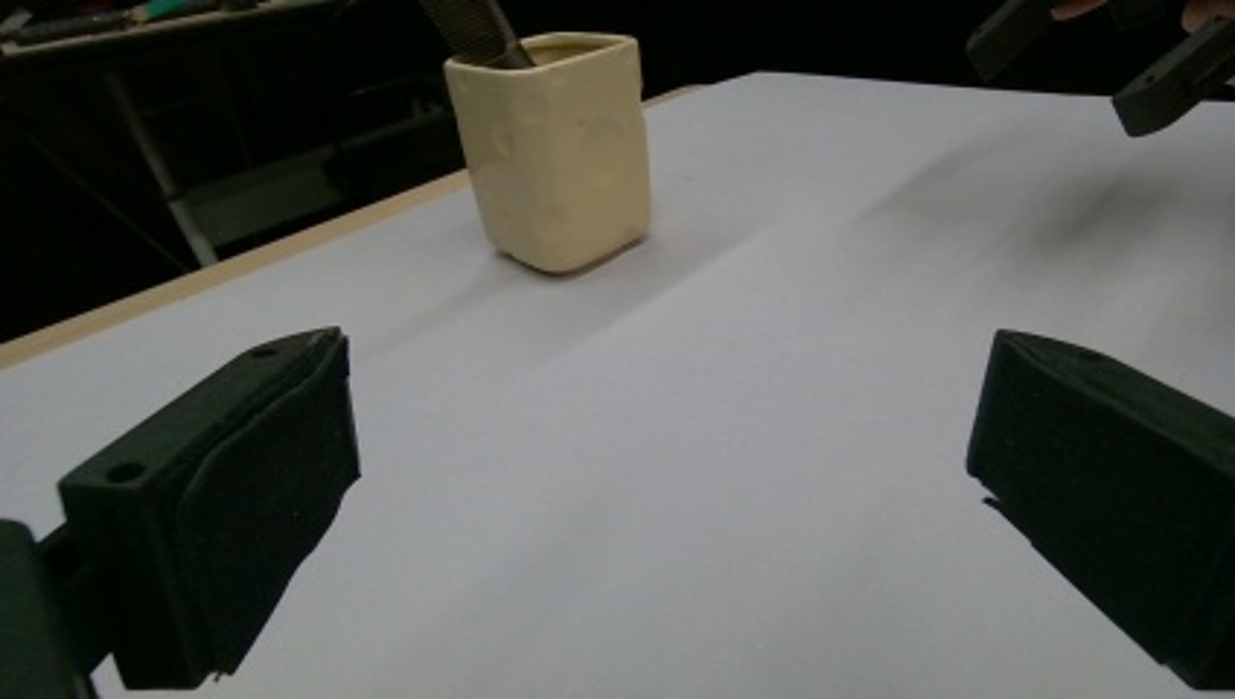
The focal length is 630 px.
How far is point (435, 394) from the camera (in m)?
0.28
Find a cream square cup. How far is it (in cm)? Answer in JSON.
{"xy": [551, 115], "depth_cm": 29.9}
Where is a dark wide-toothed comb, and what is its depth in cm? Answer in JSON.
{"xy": [496, 48], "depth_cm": 31.2}
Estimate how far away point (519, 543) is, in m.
0.21
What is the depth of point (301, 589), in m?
0.20
